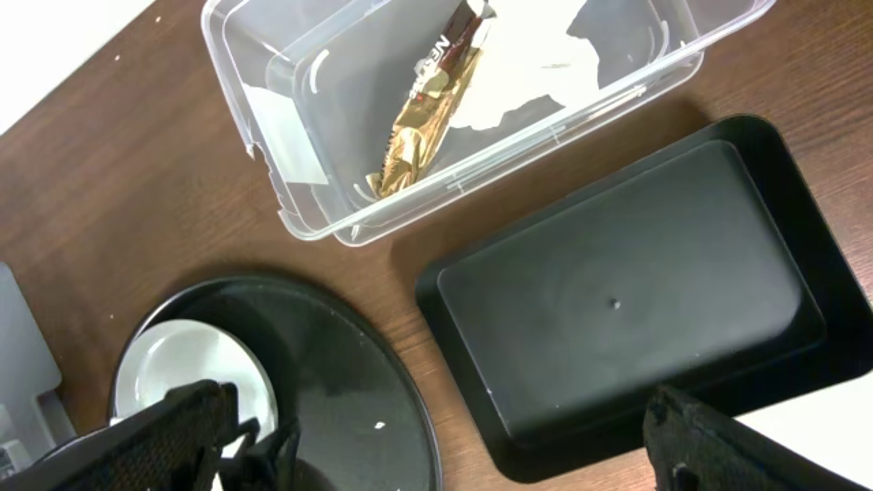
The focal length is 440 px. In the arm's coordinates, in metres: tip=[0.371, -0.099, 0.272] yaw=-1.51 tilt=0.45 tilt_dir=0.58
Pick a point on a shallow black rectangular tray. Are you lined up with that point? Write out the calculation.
Shallow black rectangular tray: pixel (674, 281)
Spot straight below the gripper: (514, 274)
Error right in the image ≈ 0.120 m
Error up in the image ≈ -0.002 m
Image right, in the arm's axes = (cos(yaw), sin(yaw)) = (cos(-1.51), sin(-1.51)) = (0.061, -0.998)
Image up, in the arm's axes = (-sin(yaw), cos(yaw)) = (0.998, 0.061)
Move = error right × image right + error up × image up = 0.120 × (0.061, -0.998) + (-0.002) × (0.998, 0.061) = (0.005, -0.120) m
New position = tip + move = (0.371, -0.099) + (0.005, -0.120) = (0.376, -0.219) m
Length of the move = √(0.005² + (-0.120)²) = 0.120 m
Lined up (within 0.02 m)? 0.120 ≥ 0.02, so no
